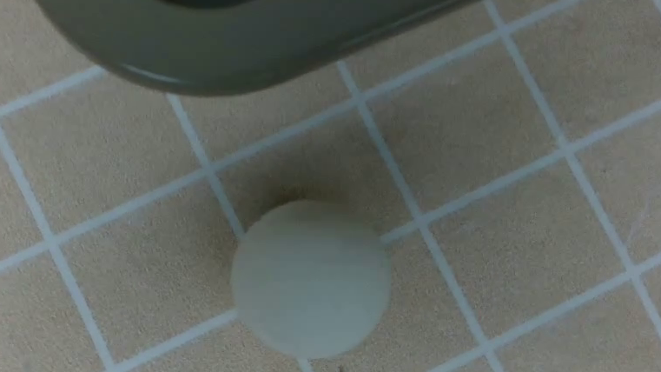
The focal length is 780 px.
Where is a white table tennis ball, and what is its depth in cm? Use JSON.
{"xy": [309, 270], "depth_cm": 18.4}
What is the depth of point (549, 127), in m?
0.230
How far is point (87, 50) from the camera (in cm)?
13.0
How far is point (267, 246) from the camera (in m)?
0.188
